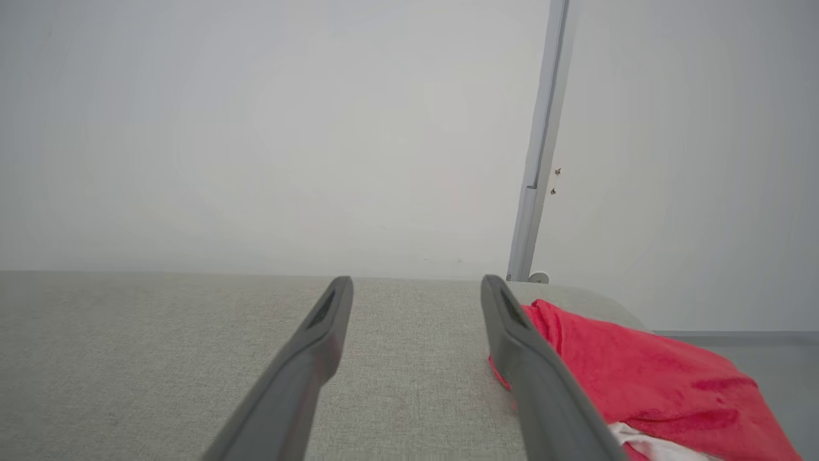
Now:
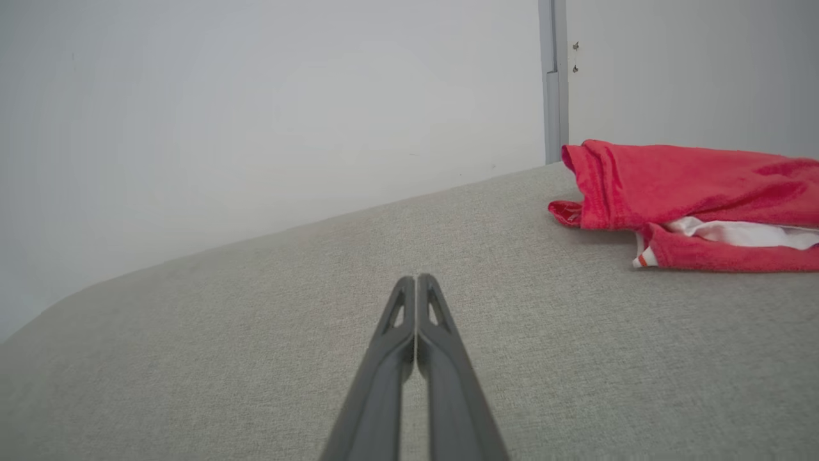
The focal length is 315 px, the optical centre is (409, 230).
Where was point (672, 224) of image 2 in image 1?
[607, 426]
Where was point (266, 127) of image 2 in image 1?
[236, 160]
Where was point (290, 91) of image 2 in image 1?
[271, 133]
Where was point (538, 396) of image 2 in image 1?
out of view
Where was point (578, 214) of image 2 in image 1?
hidden
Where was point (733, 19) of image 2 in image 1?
[701, 185]
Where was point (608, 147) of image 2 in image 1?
[557, 315]
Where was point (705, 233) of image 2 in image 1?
[634, 444]
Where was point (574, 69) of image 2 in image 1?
[552, 191]
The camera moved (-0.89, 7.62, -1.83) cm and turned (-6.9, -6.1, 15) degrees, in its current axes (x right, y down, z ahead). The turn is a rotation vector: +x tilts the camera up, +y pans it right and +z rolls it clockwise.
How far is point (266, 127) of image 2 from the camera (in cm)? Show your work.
In image 1: (236, 160)
Lens distortion: small
Without the rotation = (236, 160) rotated by (6.9, 6.1, -15) degrees = (257, 167)
Disparity in y = 167 - 127 = 40 px
Pixels from centre = 167 - 230 = -63 px
Depth = (focal length * move down - pixels from centre * move ahead) / disparity = (315 * 7.62 - (-63) * (-1.83)) / 40 = (2400.3 - 115.29) / 40 = 2285.01 / 40 = 57.1 cm
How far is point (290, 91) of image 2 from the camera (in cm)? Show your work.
In image 1: (271, 133)
Lens distortion: small
Without the rotation = (271, 133) rotated by (6.9, 6.1, -15) degrees = (280, 131)
Disparity in y = 131 - 91 = 40 px
Pixels from centre = 131 - 230 = -99 px
Depth = (focal length * move down - pixels from centre * move ahead) / disparity = (315 * 7.62 - (-99) * (-1.83)) / 40 = (2400.3 - 181.17) / 40 = 2219.13 / 40 = 55.5 cm
